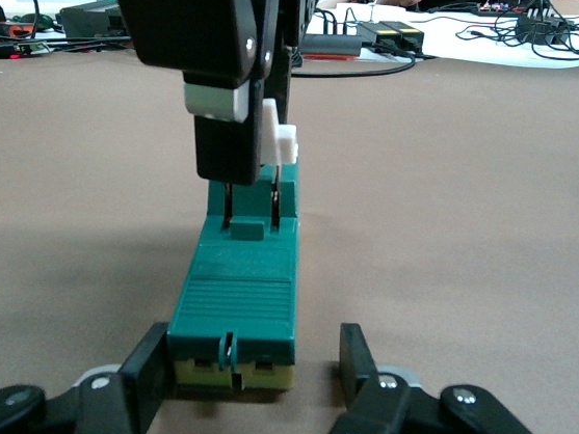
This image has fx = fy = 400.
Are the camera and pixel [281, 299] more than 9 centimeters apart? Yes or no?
Yes
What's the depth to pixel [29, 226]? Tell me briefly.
23.3 centimeters.
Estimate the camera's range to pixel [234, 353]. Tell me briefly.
13.3 centimeters or so.
